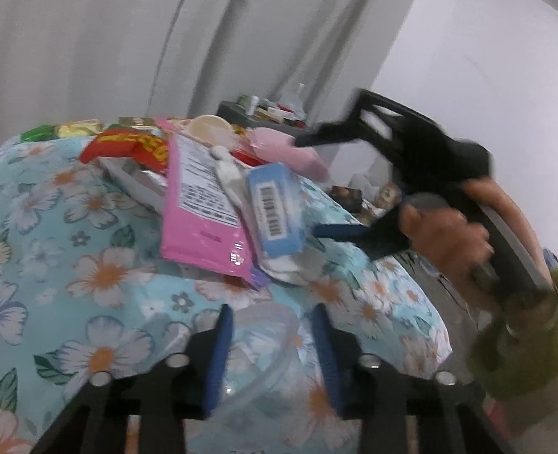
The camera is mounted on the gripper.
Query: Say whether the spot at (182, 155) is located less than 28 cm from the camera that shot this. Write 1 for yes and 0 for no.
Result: 1
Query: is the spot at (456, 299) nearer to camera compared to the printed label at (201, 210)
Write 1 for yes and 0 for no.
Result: 0
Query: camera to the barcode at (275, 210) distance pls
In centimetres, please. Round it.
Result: around 20 cm
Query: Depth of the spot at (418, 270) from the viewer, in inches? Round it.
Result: around 59 in
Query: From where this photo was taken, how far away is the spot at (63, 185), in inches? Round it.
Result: around 9 in
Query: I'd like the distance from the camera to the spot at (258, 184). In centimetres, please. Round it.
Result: around 20 cm
